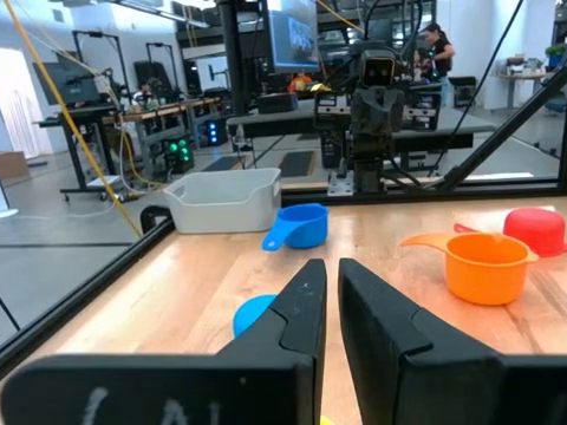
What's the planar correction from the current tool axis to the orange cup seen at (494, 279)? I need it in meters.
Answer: Right 0.189 m; down 0.135 m.
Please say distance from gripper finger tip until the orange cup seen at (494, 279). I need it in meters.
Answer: 0.336 m.
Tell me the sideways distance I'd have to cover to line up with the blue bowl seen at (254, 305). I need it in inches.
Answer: Left 2.0 in.
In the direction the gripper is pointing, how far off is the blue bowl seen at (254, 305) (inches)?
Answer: 8.8 in.
